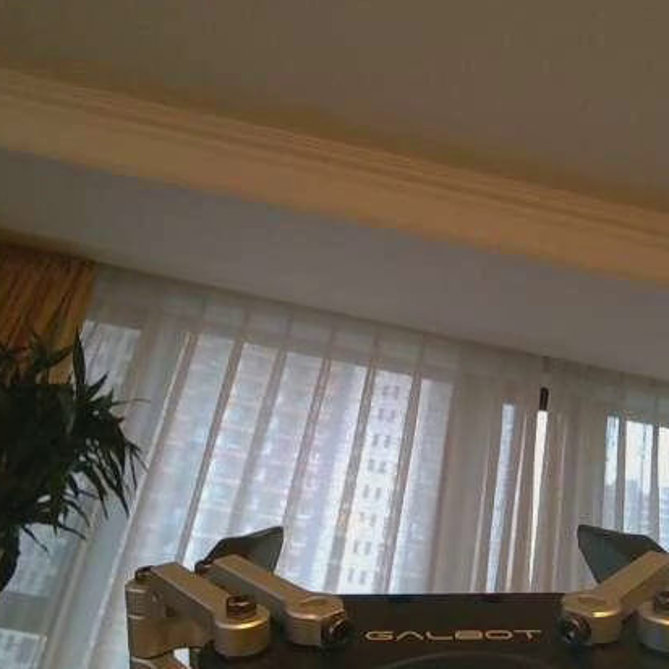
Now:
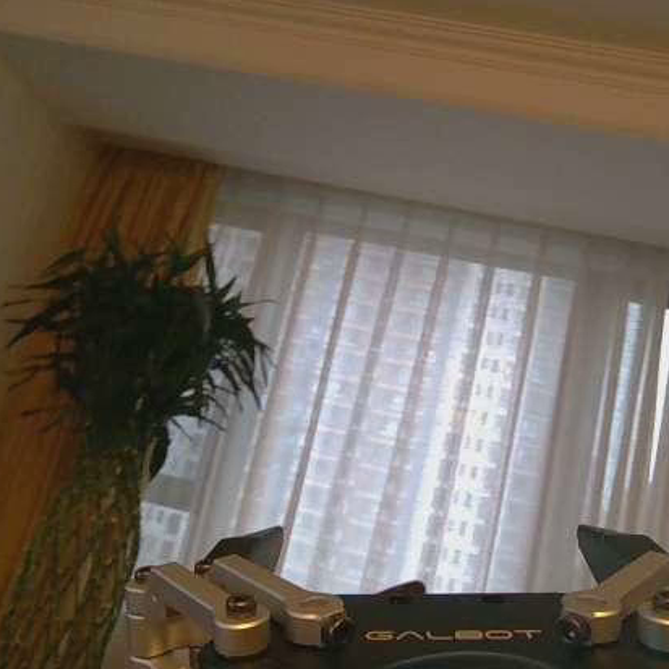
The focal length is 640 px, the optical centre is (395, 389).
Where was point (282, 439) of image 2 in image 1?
[153, 547]
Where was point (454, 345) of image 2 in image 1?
[339, 447]
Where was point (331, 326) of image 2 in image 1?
[209, 427]
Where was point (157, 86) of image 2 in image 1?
[33, 182]
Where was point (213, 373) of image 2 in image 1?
[75, 476]
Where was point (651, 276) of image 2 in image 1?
[523, 380]
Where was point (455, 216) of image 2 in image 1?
[338, 320]
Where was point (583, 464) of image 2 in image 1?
[466, 564]
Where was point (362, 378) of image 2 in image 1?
[241, 481]
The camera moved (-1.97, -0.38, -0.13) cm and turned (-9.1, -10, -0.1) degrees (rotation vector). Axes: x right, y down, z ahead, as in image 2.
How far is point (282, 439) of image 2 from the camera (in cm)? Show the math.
In image 1: (153, 547)
Lens distortion: small
With the camera's turn undone = (153, 547) rotated by (9.1, 10, 0.1) degrees = (278, 437)
Parallax in x = 278 - 282 = -4 px, too small to triangulate
Depth by eye ≈ 248.3 cm
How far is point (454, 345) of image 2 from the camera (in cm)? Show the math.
In image 1: (339, 447)
Lens distortion: small
With the camera's turn undone = (339, 447) rotated by (9.1, 10, 0.1) degrees = (451, 345)
Parallax in x = 451 - 454 = -3 px, too small to triangulate
Depth by eye ≈ 251.8 cm
